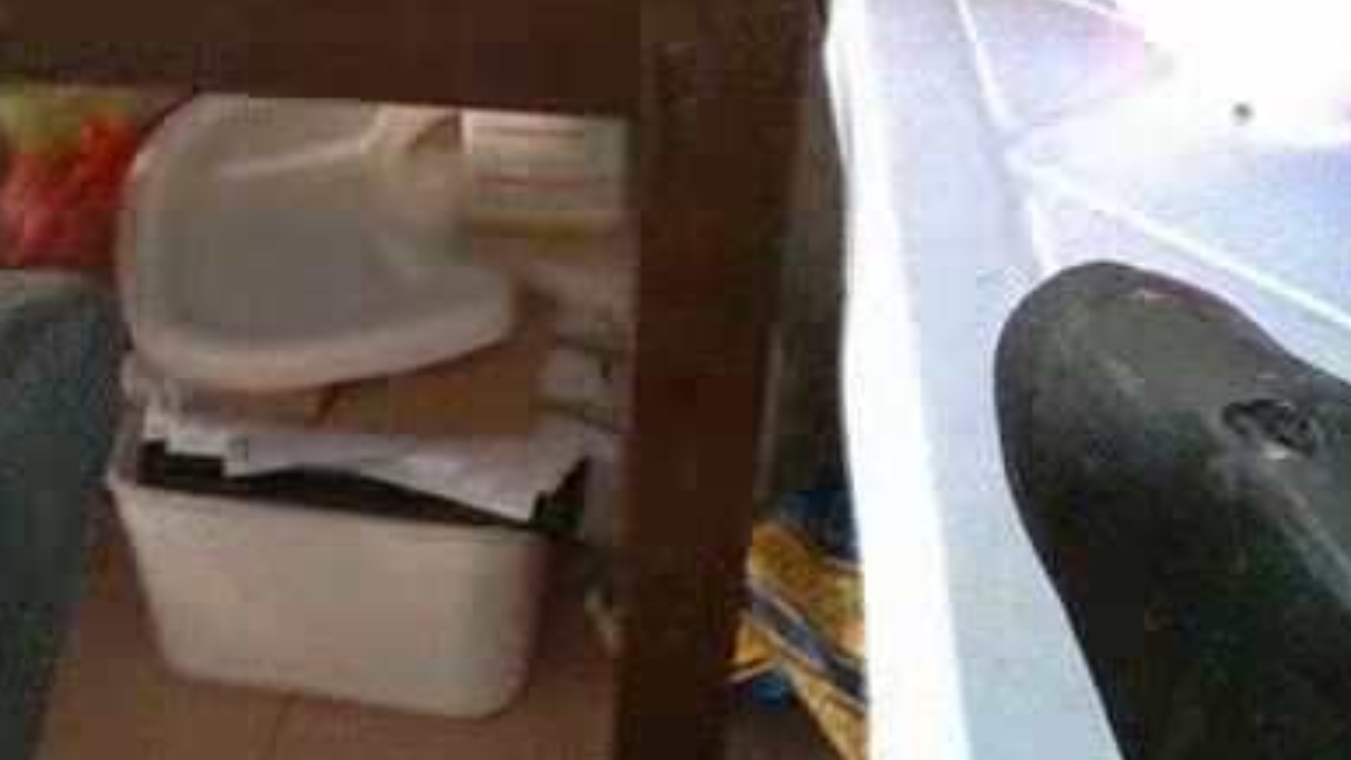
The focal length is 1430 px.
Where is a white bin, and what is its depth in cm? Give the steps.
Pixel: (390, 614)
Endpoints: (134, 551), (534, 642)
Size in pixels = √((534 - 134)² + (642 - 551)²) = 410 px
True size ≈ 30.3 cm
Distance from the camera = focal length · true size / size in pixels = 1430 · 30.3 / 410 = 105.7 cm
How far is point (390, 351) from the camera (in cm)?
102.7
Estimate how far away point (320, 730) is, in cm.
109.6
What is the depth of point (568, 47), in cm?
56.8
